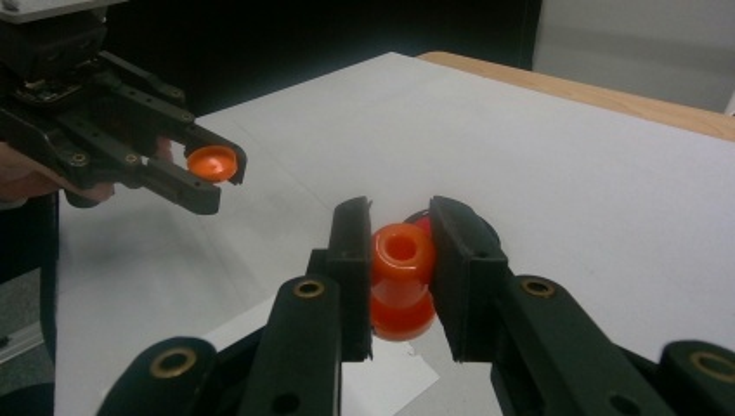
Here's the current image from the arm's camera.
The z-distance from the camera to the orange spool-shaped stamp @ [401, 279] is 0.089 metres.
The segment joining the orange spool-shaped stamp @ [401, 279] and the point at [441, 297] has a length of 0.010 metres.
A string stretched from the point at [221, 212] to the point at [189, 162] would measure 0.124 metres.
Relative to the camera, the point at [189, 162] sits at a depth of 0.210 metres.
The camera sees the point at [591, 290] at a depth of 0.217 metres.
The segment joining the point at [404, 368] and the point at [519, 47] has a length of 1.533 metres.
